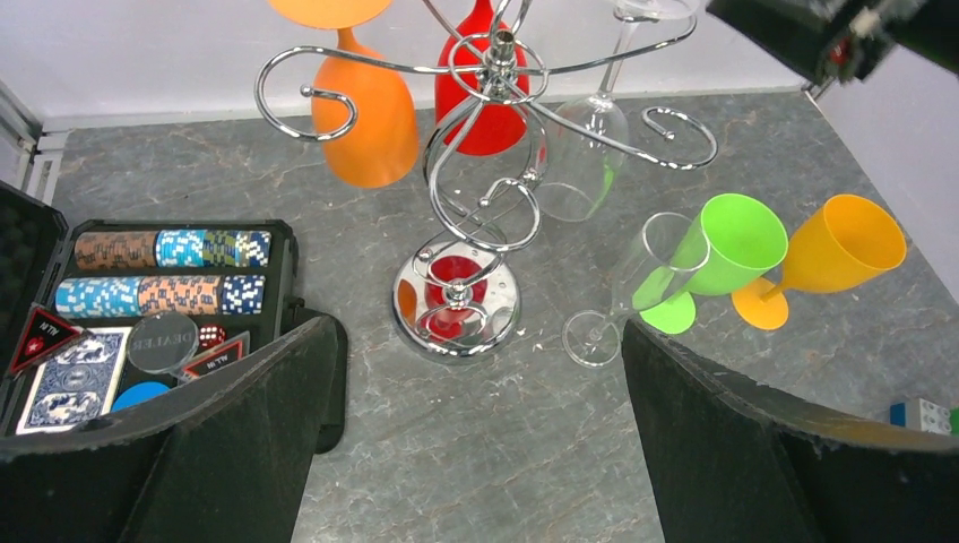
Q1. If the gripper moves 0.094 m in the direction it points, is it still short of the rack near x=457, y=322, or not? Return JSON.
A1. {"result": true}

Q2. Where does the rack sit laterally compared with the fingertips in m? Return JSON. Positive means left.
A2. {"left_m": 0.028}

